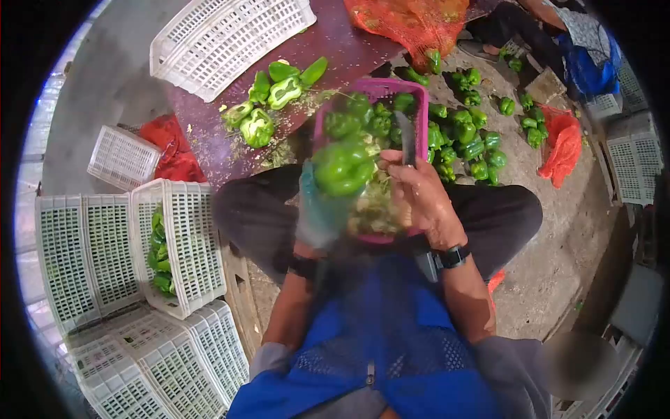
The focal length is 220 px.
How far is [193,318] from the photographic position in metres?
0.641

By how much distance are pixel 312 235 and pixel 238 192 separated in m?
0.220

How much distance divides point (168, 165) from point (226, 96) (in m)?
0.658

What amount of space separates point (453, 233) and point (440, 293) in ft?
0.372

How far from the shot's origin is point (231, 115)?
0.505 m

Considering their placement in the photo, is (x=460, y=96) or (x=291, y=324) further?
(x=460, y=96)

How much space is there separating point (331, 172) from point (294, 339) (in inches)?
12.21

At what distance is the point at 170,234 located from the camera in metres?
0.552

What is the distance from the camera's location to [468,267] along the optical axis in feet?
1.061

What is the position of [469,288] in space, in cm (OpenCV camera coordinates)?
(22.5, 11.5, 32.0)

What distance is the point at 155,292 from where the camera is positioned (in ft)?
2.153

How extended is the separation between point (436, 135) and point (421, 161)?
0.462 m

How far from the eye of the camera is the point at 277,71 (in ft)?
1.584

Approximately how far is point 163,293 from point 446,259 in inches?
41.94

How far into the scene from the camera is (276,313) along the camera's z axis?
14.53 inches

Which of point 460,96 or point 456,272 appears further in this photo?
point 460,96

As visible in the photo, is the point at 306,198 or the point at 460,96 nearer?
the point at 306,198

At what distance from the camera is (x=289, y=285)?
0.386m

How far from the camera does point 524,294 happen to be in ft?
2.651

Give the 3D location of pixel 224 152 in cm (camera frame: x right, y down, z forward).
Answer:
(-37.0, -22.4, 58.0)

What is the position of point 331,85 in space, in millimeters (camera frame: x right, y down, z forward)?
(-30, -393, 520)
